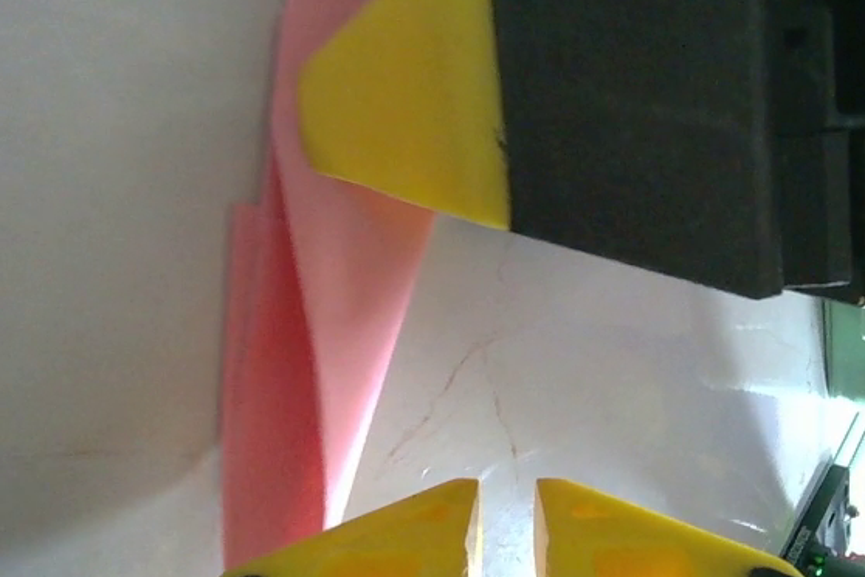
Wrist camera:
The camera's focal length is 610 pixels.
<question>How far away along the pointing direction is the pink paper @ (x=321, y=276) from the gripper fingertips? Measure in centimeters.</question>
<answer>~4.5 cm</answer>
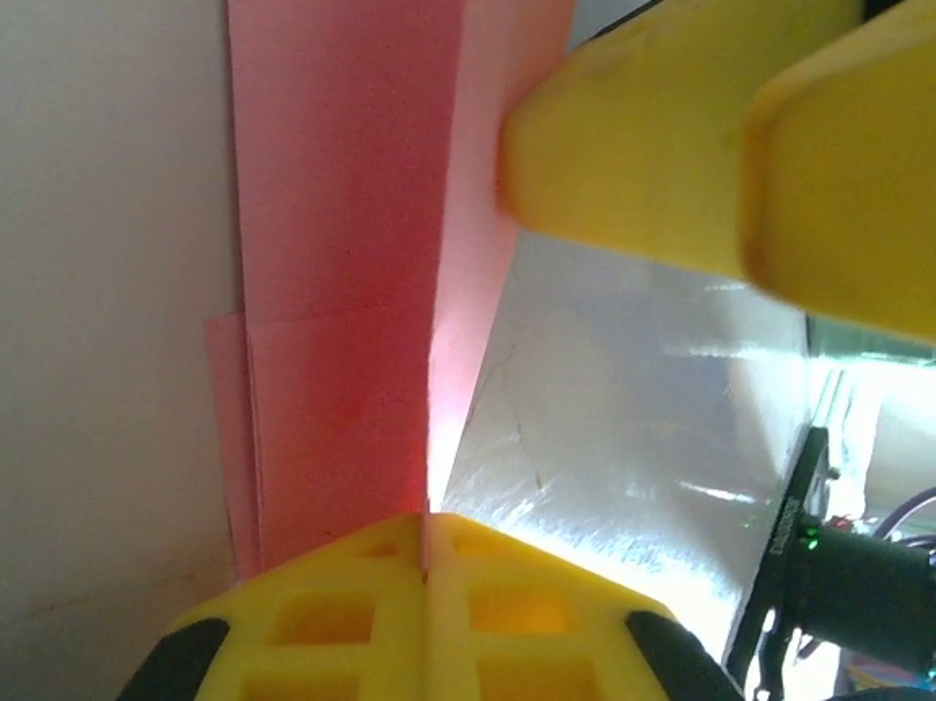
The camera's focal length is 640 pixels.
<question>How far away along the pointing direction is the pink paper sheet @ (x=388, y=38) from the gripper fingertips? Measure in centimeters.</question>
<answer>~4.1 cm</answer>
